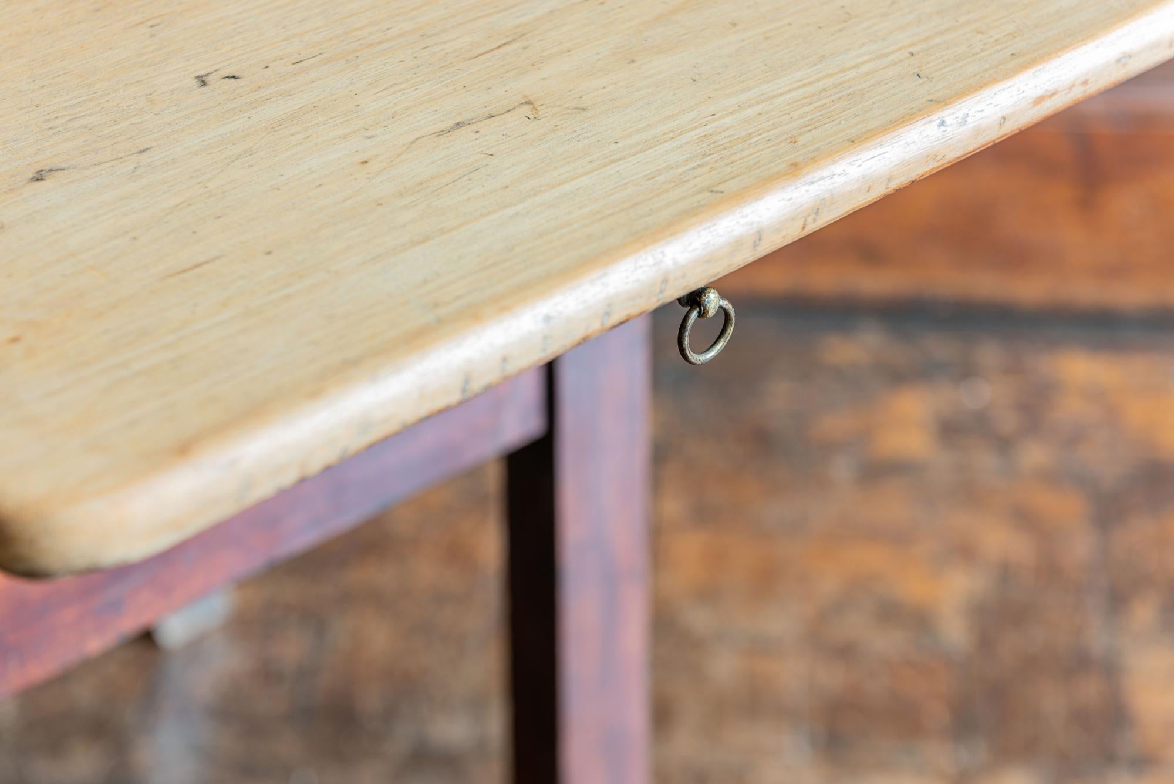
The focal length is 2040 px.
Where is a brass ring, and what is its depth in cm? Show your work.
Position in the image: (703, 310)
Edges: (696, 364), (711, 288)
Span in the image = √((711 − 696)² + (364 − 288)²) = 77 px
Actual span ≈ 2.9 cm
Depth = focal length × actual span ÷ span in the image = 2040 × 2.9 ÷ 77 = 76.8 cm
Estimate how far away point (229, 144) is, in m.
0.725
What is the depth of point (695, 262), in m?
0.697
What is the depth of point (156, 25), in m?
0.797
